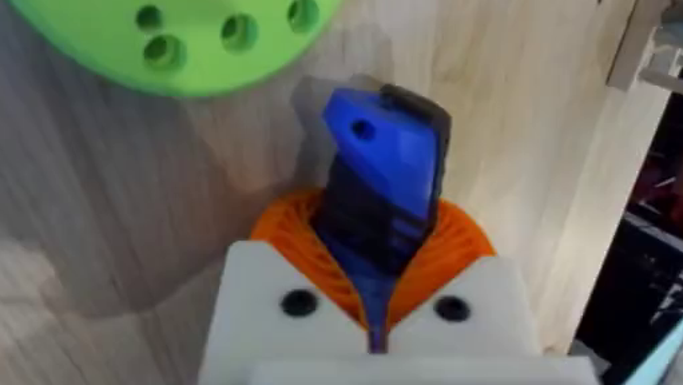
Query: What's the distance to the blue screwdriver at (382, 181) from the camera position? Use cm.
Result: It's 17.0 centimeters away.
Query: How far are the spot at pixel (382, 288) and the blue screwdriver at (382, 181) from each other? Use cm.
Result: The distance is about 3.9 centimeters.
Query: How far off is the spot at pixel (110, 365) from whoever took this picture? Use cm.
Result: About 17.6 centimeters from the camera.
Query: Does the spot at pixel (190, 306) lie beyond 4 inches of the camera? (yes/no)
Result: Yes
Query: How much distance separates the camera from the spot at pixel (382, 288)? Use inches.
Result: I'd say 7.0 inches.
